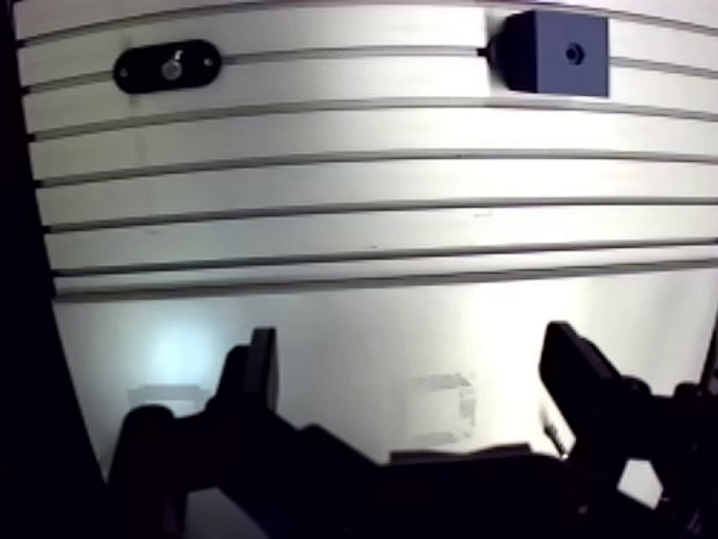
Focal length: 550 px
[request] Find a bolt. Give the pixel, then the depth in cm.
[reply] (169, 66), 42.1 centimetres
